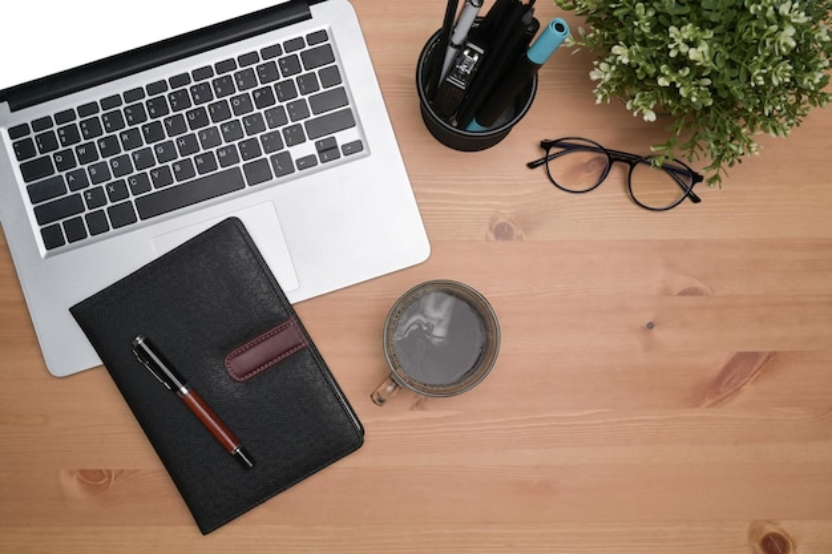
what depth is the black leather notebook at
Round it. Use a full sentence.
The black leather notebook appears at a camera distance of 27 in.
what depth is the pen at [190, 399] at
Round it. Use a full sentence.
The pen at [190, 399] appears at a camera distance of 27 in.
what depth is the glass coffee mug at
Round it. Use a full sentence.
The glass coffee mug appears at a camera distance of 27 in.
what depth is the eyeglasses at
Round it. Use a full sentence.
The eyeglasses appears at a camera distance of 29 in.
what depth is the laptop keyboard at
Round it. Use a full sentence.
The laptop keyboard appears at a camera distance of 27 in.
